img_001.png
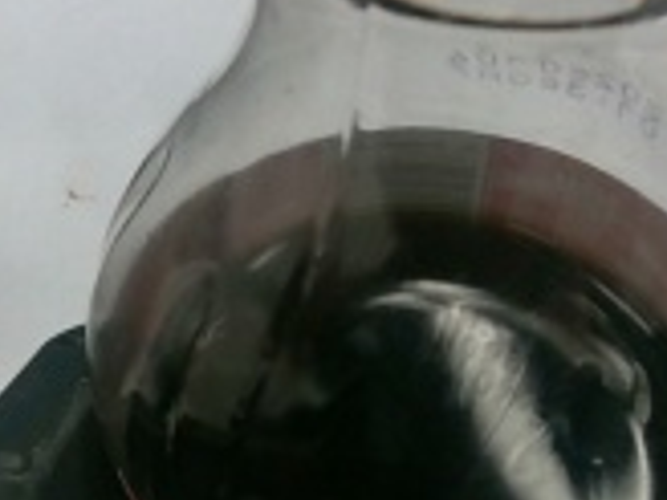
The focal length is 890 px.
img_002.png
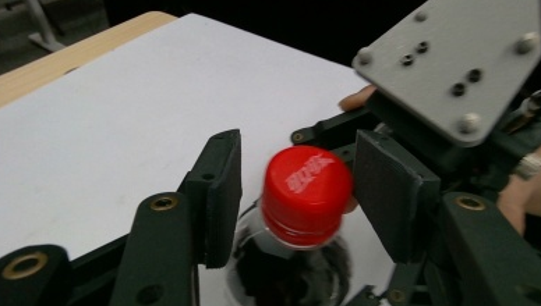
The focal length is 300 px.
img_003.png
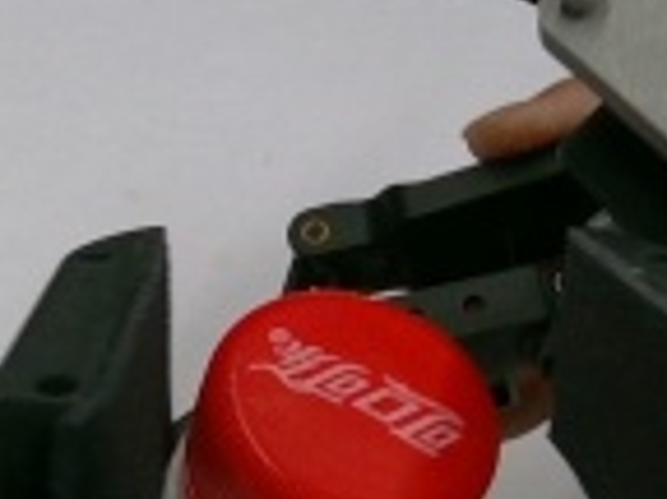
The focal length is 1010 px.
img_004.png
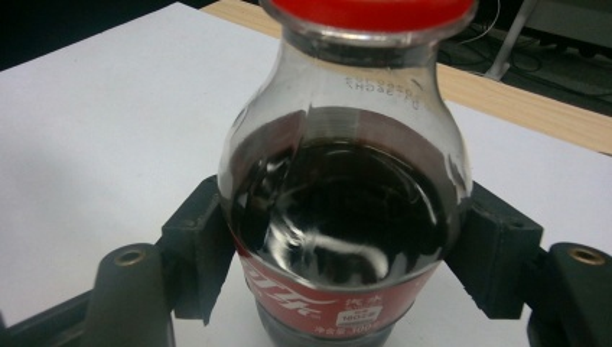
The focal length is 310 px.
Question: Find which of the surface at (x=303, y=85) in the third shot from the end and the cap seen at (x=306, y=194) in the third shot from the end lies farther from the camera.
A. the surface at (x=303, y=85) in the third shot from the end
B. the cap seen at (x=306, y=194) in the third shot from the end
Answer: A

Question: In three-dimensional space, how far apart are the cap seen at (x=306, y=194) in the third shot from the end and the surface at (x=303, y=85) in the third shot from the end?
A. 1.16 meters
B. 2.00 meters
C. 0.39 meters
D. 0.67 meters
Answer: C

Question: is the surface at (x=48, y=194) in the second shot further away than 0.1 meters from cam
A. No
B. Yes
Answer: B

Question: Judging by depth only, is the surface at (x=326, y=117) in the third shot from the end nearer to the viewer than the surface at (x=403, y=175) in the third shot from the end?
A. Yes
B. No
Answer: B

